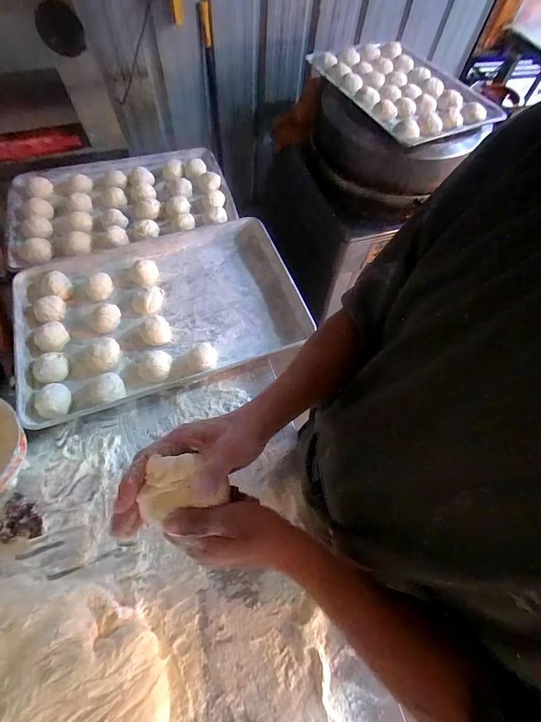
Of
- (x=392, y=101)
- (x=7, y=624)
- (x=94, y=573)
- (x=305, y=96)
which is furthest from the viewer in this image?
(x=305, y=96)

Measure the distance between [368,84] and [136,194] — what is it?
30.40 inches

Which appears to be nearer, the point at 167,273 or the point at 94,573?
the point at 94,573

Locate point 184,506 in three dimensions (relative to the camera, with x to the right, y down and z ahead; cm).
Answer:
(-7.7, 13.0, 29.3)

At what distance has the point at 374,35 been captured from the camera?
131.5cm

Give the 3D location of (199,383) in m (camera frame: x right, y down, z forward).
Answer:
(-0.147, 0.047, 0.686)

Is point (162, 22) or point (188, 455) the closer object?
point (188, 455)

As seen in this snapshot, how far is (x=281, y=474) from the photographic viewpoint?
60.5 cm

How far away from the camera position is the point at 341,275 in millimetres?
1252

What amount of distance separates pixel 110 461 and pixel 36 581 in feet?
0.65

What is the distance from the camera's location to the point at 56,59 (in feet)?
2.73

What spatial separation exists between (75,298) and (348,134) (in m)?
0.89

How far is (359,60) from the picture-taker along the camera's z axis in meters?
1.07

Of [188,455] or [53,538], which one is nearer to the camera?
[188,455]

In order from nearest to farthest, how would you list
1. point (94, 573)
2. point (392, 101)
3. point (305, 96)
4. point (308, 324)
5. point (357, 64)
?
point (94, 573), point (308, 324), point (392, 101), point (357, 64), point (305, 96)

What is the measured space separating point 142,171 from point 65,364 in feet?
2.14

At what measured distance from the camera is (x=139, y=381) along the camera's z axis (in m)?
0.70

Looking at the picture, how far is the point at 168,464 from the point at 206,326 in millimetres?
492

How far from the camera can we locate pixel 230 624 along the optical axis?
0.51 m

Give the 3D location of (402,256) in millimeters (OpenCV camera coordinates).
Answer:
(462, -364, 1150)

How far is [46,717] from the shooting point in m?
0.41

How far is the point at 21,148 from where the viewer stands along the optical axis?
95.0 cm

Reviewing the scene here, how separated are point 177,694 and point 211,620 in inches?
3.61
